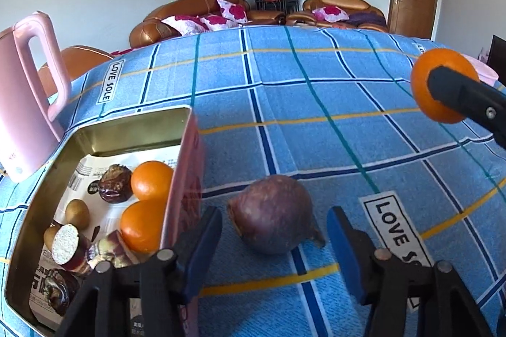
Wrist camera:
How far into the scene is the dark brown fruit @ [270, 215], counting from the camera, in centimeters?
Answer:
11.5 cm
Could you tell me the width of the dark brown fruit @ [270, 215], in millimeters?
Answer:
45 mm
